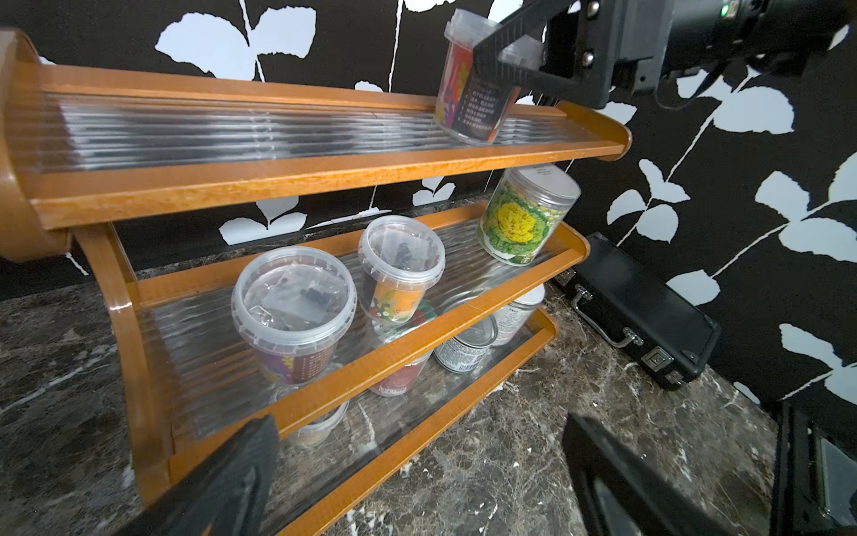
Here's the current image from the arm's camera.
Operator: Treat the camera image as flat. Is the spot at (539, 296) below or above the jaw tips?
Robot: Above
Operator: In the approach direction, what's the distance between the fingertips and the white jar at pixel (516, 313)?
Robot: ~267 millimeters
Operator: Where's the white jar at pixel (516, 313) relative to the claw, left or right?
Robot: Right
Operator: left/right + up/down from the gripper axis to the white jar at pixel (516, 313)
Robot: 128 millimeters right; 154 millimeters down
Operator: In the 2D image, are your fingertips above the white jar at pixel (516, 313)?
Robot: No
